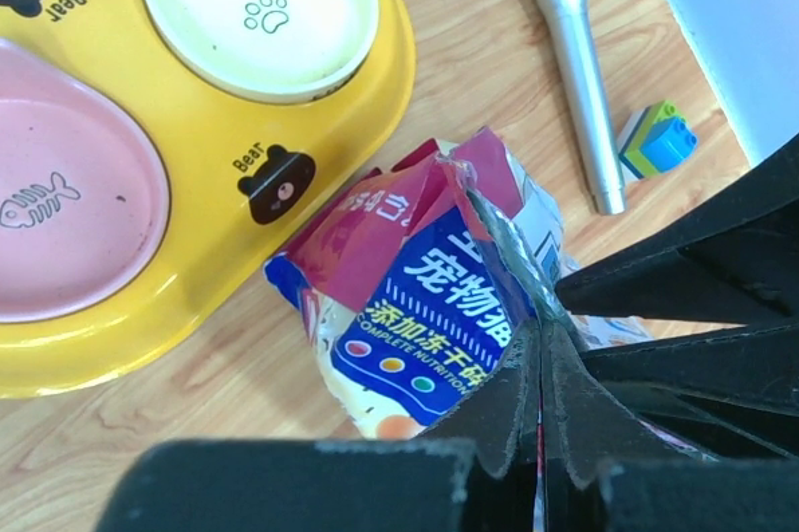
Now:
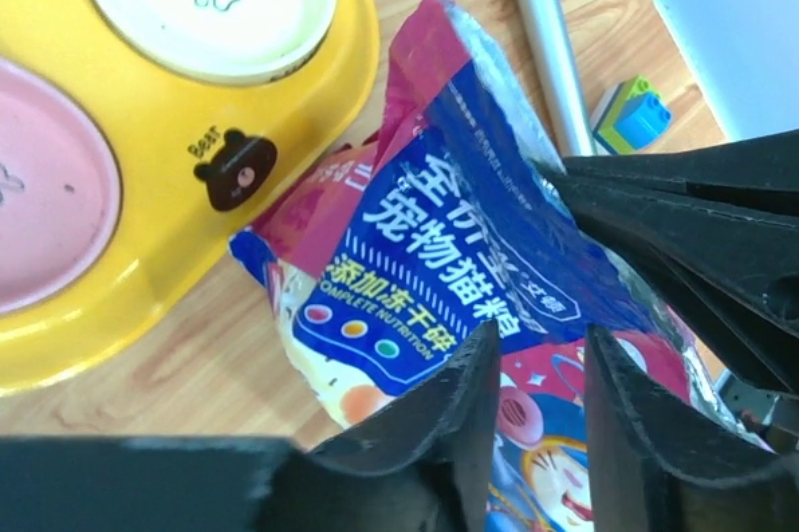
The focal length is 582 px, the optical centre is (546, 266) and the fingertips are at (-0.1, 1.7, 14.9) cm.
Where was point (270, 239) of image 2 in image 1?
[304, 266]
